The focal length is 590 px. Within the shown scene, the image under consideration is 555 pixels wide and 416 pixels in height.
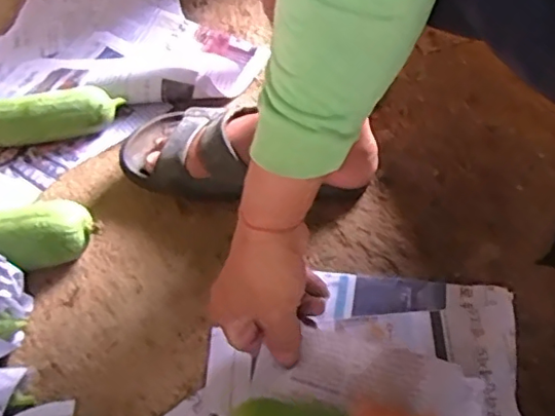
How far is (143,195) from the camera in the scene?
70.7 cm

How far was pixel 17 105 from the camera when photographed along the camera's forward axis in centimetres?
73.0

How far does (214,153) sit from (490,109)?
14.46 inches

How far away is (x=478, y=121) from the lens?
0.725 metres

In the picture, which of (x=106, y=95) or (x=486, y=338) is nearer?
(x=486, y=338)

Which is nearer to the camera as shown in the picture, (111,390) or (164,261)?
(111,390)

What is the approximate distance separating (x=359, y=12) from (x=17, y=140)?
0.530m

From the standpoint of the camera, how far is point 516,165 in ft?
2.206

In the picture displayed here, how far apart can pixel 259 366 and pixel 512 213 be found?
320mm

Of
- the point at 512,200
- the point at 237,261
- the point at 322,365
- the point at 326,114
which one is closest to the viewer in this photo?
the point at 326,114

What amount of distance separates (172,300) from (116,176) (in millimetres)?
189

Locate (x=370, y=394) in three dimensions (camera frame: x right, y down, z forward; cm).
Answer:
(8.2, 15.7, 50.4)

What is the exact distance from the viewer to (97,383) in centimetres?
57.4

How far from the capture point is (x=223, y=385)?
553 mm

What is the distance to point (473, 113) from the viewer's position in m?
0.733

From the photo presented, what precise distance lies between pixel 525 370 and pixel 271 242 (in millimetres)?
269

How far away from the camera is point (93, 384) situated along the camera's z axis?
22.61 inches

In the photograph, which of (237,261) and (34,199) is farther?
(34,199)

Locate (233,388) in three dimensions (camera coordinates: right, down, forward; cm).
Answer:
(-3.3, 15.7, 54.5)

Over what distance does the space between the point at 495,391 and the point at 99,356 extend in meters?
0.362

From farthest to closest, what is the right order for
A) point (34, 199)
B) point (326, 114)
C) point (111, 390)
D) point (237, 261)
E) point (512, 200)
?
1. point (34, 199)
2. point (512, 200)
3. point (111, 390)
4. point (237, 261)
5. point (326, 114)

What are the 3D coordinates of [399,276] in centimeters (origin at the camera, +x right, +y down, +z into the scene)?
(12.7, 7.0, 59.3)

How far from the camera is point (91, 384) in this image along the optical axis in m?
0.574
